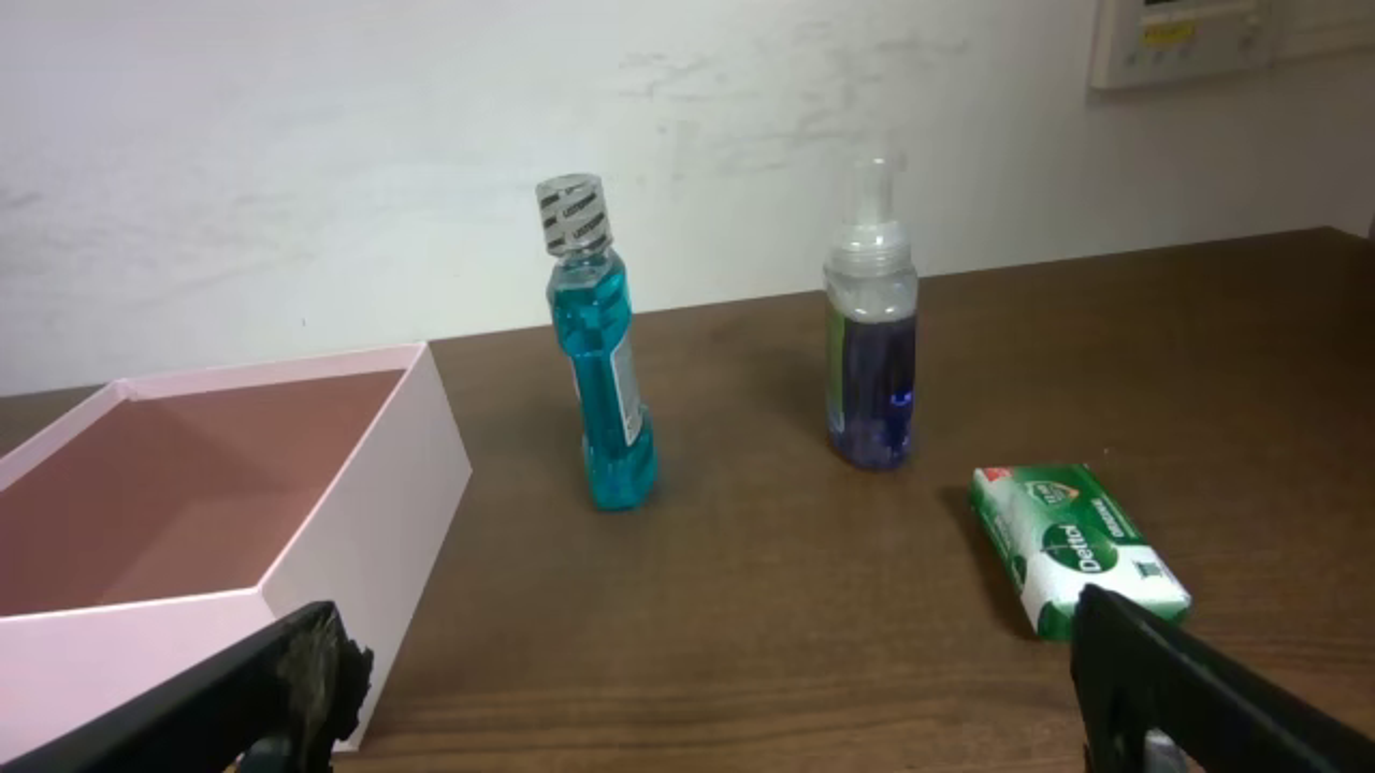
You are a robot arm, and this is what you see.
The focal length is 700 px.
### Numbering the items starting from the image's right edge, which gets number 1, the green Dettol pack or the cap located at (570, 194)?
The green Dettol pack.

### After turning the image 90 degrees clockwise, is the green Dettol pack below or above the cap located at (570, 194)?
Below.

